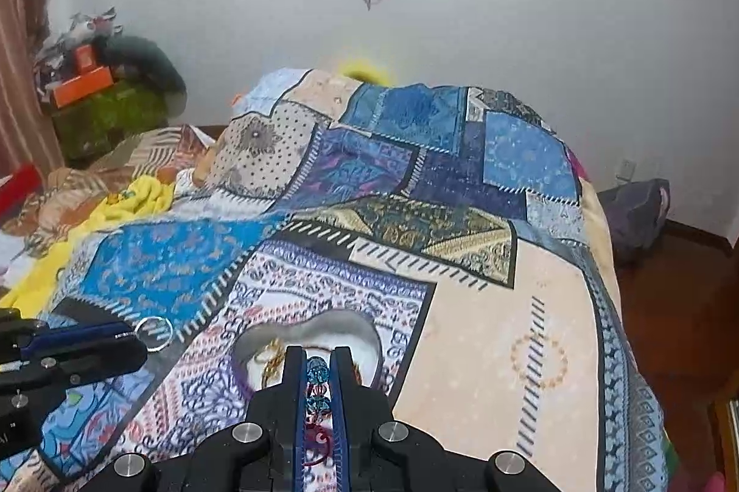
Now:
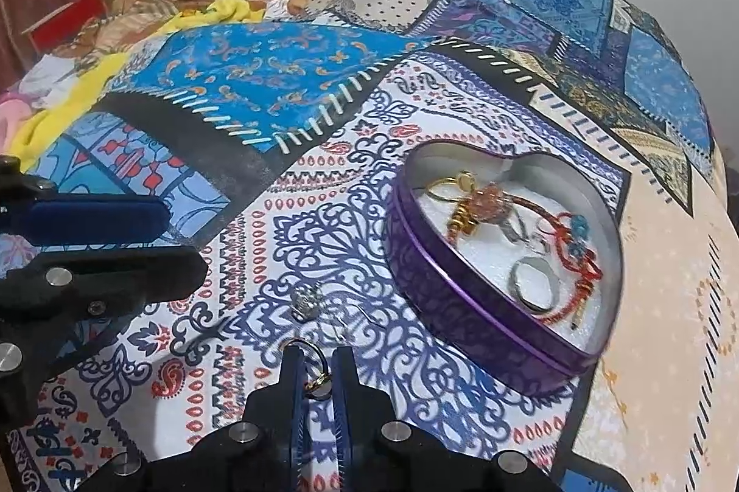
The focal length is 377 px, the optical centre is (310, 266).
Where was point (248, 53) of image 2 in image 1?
[155, 261]
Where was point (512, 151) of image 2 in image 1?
[328, 304]
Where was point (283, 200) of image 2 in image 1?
[185, 371]
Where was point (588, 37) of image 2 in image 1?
[447, 139]
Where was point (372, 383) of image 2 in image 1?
hidden
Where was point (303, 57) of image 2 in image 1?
[192, 258]
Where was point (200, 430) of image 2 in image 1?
out of view
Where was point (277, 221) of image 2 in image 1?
[183, 384]
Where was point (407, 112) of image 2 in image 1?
[257, 295]
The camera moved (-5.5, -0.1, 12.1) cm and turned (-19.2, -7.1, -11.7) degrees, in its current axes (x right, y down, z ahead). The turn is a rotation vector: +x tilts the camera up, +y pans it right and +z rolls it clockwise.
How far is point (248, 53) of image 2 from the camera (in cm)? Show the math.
Same point in image 1: (155, 261)
Lens distortion: too large to triangulate
Depth by eye ≈ 24.8 cm
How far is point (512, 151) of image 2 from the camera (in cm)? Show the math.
Same point in image 1: (328, 304)
Lens distortion: too large to triangulate
Depth by eye ≈ 18.1 cm
